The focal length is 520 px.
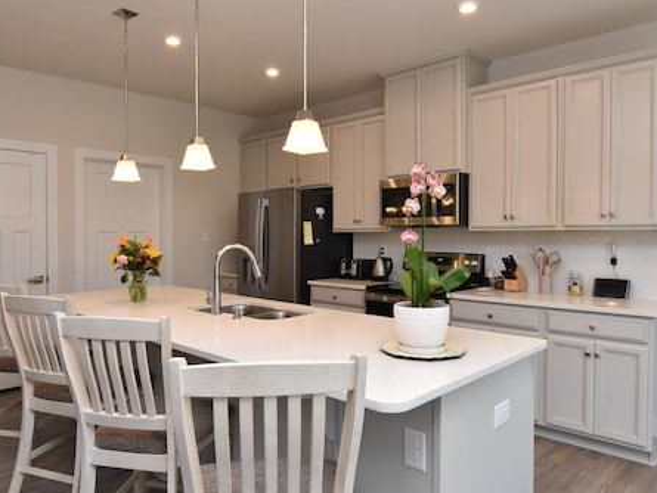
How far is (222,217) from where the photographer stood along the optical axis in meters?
5.61

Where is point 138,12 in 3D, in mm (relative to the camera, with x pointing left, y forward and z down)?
(1162, 3125, -1426)

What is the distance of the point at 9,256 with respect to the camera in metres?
4.16

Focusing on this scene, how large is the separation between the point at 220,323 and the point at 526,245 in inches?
97.9

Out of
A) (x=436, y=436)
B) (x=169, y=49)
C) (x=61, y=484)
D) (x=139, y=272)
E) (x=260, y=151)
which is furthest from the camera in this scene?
(x=260, y=151)

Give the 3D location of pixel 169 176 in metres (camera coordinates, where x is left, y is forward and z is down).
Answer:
(1.59, 5.13, -0.70)

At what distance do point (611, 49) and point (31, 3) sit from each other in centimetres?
365

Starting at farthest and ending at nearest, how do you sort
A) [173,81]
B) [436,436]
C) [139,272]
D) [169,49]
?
[173,81]
[169,49]
[139,272]
[436,436]

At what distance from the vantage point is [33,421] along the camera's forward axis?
238cm

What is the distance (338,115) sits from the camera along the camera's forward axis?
518 centimetres

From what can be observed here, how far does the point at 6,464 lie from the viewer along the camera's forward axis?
2851 mm

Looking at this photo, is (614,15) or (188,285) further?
(188,285)

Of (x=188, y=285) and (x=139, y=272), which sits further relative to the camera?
(x=188, y=285)

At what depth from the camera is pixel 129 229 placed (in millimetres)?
4896

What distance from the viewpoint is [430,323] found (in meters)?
1.73

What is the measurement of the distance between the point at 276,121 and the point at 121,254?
316cm

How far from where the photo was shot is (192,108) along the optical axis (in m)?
5.36

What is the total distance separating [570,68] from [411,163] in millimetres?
1279

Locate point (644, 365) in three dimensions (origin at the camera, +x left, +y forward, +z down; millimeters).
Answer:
(-1722, 2879, 647)

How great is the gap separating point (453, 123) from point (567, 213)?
1.03 metres

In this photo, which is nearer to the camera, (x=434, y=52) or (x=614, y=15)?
(x=614, y=15)

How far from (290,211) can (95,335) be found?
3154 mm

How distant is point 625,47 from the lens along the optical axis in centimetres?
341
